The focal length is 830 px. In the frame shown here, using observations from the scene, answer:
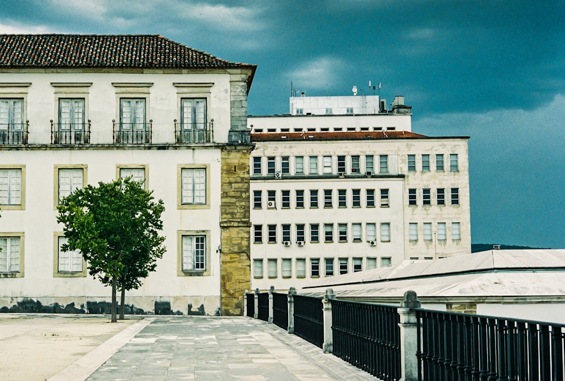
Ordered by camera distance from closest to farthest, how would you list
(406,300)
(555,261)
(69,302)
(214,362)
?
(406,300) < (214,362) < (555,261) < (69,302)

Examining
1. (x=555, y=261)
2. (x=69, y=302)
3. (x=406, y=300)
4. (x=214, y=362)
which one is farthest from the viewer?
(x=69, y=302)

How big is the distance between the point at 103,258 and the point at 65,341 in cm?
1297

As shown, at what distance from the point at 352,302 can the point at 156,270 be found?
29.4 m

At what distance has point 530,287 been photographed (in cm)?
1942

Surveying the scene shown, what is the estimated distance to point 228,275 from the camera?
45.0 metres

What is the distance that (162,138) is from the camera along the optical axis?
4631cm

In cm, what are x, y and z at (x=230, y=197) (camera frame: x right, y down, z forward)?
(-285, 37, 4562)

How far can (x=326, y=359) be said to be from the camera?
54.0ft

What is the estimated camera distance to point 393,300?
2336 cm

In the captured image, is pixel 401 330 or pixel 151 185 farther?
pixel 151 185

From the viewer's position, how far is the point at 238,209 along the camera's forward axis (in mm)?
45594

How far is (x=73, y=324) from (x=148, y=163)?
15438mm

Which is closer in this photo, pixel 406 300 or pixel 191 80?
pixel 406 300

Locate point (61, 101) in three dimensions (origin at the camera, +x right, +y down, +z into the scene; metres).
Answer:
(-12.38, -5.01, 46.38)

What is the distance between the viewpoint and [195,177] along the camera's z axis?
45.9 metres

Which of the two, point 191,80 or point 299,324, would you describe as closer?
point 299,324

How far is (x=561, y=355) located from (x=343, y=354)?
909cm

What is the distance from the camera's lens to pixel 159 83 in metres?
46.7

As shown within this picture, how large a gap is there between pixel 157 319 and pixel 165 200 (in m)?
9.19

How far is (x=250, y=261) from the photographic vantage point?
1767 inches

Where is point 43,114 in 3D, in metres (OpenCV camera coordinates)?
(-13.36, -4.23, 46.16)

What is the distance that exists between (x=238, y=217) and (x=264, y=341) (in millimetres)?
23672
